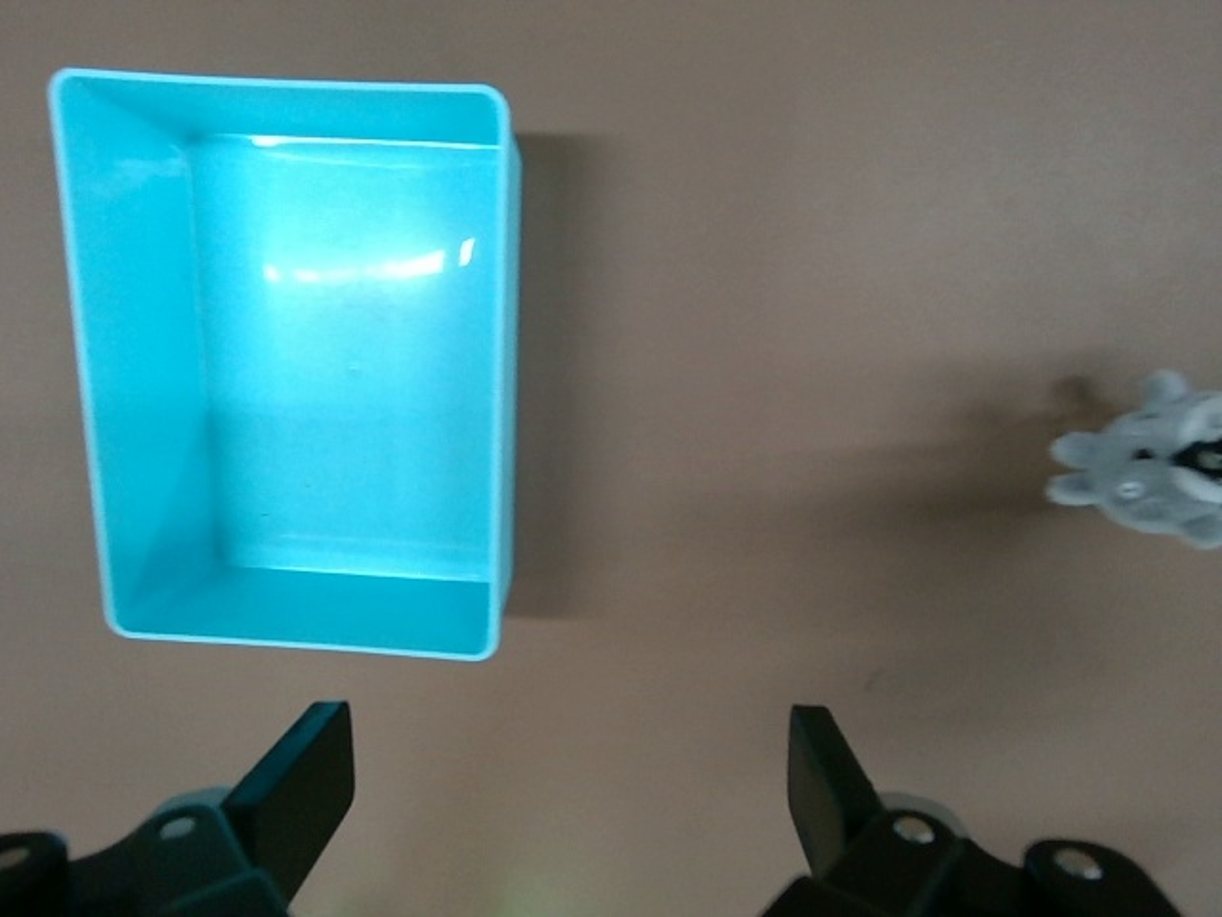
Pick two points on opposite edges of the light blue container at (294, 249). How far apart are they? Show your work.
Physical span ≈ 32.1 cm
Edge pixels: (273, 644), (286, 81)
Span in pixels = √((286 - 273)² + (644 - 81)²) = 563 px
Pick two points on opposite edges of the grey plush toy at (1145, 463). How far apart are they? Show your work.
Physical span ≈ 9.6 cm
Edge pixels: (1128, 525), (1171, 371)
Span in pixels = √((1171 - 1128)² + (525 - 371)²) = 160 px
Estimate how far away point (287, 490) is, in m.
0.533
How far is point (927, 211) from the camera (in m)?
0.479
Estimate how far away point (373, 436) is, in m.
0.522
